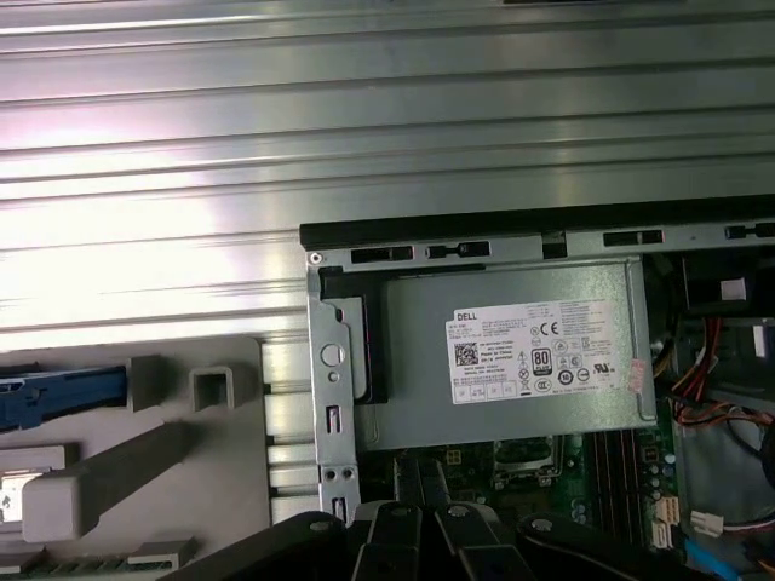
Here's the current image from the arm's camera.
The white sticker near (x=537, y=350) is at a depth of 0.218 m.
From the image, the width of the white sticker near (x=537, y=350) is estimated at 0.042 m.
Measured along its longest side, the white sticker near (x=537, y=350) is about 0.076 m.
